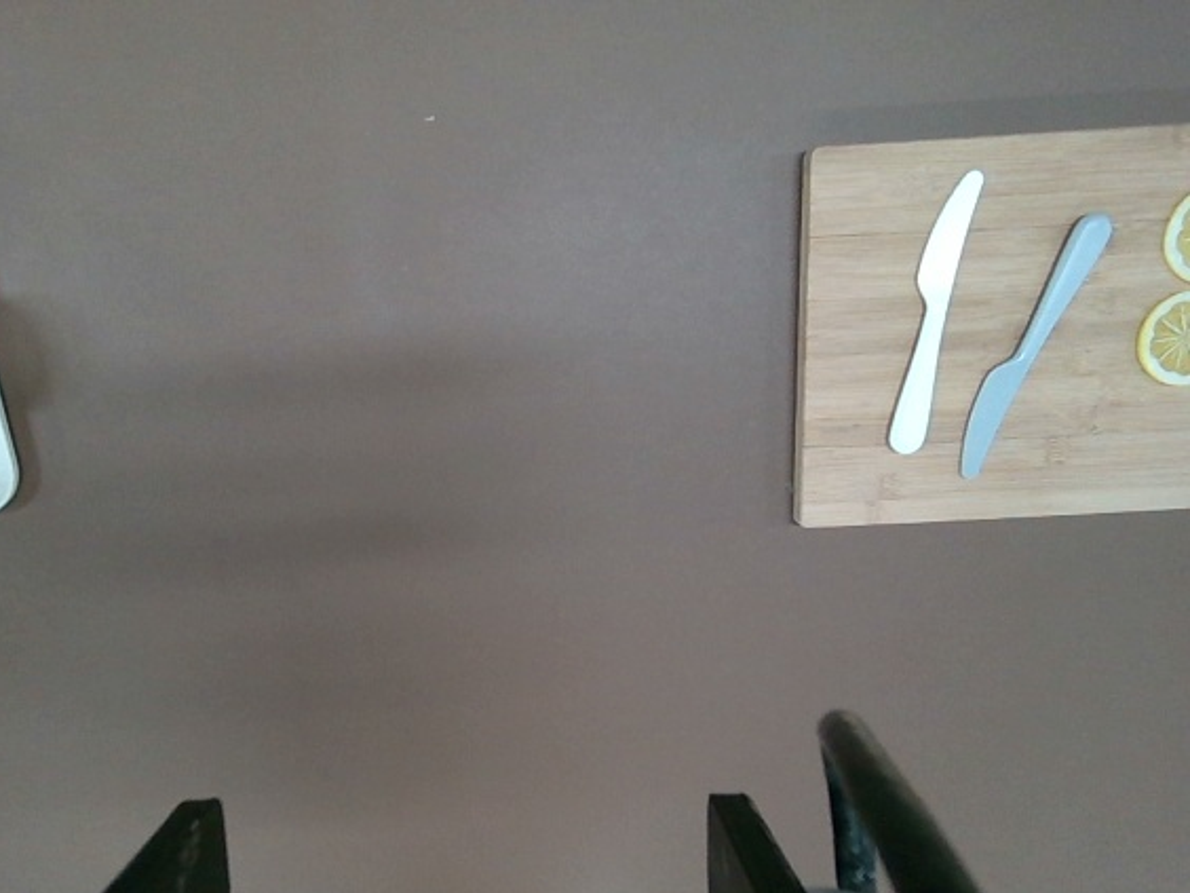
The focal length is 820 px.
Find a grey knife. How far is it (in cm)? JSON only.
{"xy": [1034, 343], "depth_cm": 51.3}
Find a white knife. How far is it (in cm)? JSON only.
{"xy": [933, 311], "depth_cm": 50.8}
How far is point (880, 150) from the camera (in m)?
0.485
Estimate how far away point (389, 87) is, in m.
0.492
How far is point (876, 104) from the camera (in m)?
0.491
